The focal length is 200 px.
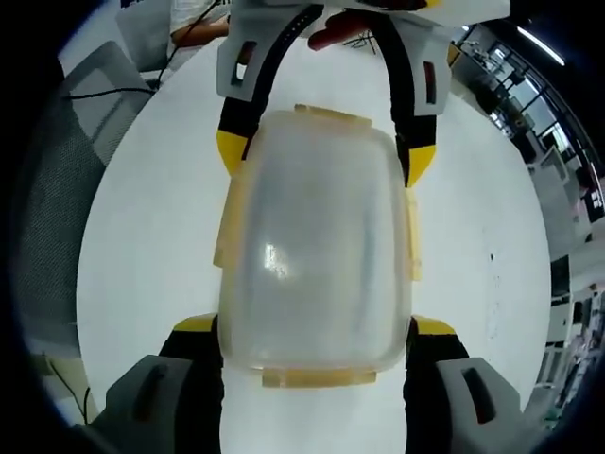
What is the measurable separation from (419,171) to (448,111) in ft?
1.318

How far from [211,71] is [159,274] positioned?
0.334 m

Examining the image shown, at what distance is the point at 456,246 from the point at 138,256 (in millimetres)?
363

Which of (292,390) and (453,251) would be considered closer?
(292,390)

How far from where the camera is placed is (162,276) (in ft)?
0.474

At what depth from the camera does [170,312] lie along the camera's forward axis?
0.450 feet

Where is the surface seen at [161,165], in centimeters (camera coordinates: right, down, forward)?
(-16.9, -7.3, 17.4)

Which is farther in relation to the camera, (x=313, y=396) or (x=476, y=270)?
(x=476, y=270)

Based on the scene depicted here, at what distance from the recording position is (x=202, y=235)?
0.162m

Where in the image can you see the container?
(317, 254)

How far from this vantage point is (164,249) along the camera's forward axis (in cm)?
15.2

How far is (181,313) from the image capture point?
139 mm

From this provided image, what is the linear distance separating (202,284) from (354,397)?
0.584ft

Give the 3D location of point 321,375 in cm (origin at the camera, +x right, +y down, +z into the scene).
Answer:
(0.7, 8.3, 9.2)

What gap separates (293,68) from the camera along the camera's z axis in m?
0.261

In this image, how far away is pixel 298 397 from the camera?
0.438 feet

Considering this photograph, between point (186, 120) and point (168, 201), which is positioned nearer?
point (168, 201)

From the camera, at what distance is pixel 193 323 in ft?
0.263
